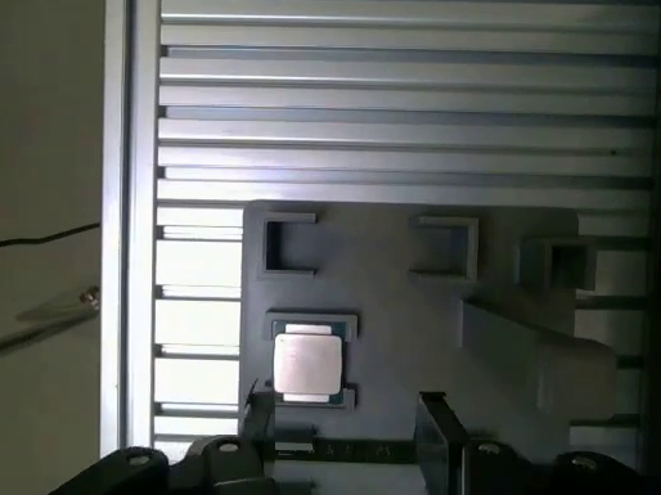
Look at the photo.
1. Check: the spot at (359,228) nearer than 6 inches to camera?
No
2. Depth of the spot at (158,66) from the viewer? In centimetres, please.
Approximately 33.2 centimetres
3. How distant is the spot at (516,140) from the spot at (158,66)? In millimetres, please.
Approximately 240 millimetres
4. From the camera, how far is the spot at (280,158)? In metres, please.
Approximately 0.334 metres
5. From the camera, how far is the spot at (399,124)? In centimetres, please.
Approximately 33.6 centimetres
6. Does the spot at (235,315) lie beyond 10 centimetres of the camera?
Yes
